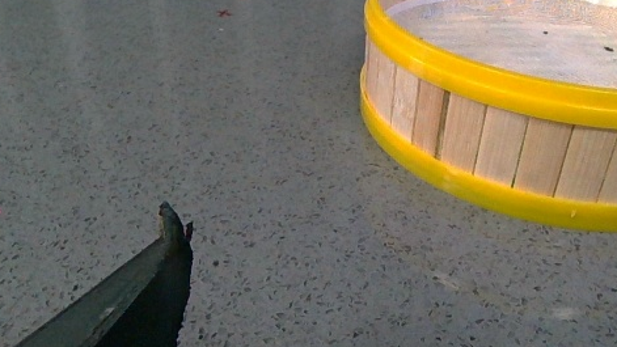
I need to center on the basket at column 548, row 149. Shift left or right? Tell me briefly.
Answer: Confirmed: right.
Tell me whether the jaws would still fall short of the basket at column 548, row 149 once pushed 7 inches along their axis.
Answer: no
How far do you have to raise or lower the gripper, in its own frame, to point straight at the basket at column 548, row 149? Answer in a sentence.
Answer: Move 1.6 inches down.
